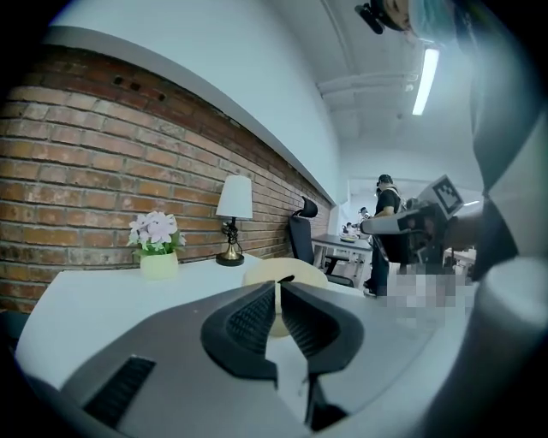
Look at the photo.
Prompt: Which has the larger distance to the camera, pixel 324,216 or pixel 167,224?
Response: Pixel 324,216 is farther.

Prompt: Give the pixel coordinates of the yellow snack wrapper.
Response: No yellow snack wrapper in view, so I can't say.

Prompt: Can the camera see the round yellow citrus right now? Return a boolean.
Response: false

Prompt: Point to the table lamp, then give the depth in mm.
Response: 235,204, 504 millimeters

